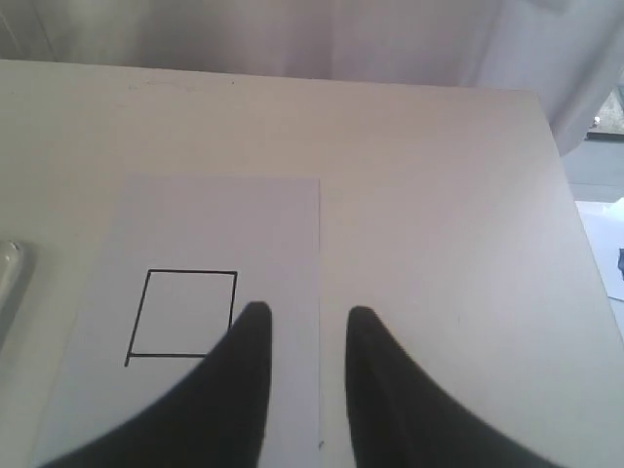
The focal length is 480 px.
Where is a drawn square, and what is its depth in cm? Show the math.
Pixel: (185, 312)
Endpoints: (180, 357), (183, 269)
Span in pixels = √((183 - 180)² + (357 - 269)²) = 88 px
True span ≈ 8.7 cm
Depth = focal length × true span / span in pixels = 480 × 8.7 / 88 = 47.5 cm
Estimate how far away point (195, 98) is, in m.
0.634
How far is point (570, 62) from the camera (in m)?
0.708
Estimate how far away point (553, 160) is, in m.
0.576
